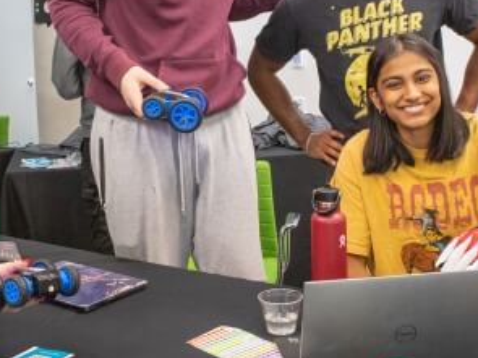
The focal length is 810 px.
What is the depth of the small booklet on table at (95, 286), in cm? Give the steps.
Opposite edges: (57, 263), (146, 285)
Actual span ~ 19.5 cm
Span in the image = sqrt((146 - 57)**2 + (285 - 263)**2) = 92 px
Distance = focal length * actual span / span in the image = 810 * 19.5 / 92 = 171.7 cm
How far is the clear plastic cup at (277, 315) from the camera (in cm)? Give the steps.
Opposite edges: (280, 287), (280, 337)
Actual span ~ 9.1 cm
Span in the image = 337 - 287 = 50 px
Distance = focal length * actual span / span in the image = 810 * 9.1 / 50 = 147.4 cm
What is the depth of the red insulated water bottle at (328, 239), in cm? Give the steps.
Opposite edges: (328, 185), (328, 279)
Actual span ~ 18.0 cm
Span in the image = 279 - 185 = 94 px
Distance = focal length * actual span / span in the image = 810 * 18.0 / 94 = 155.1 cm
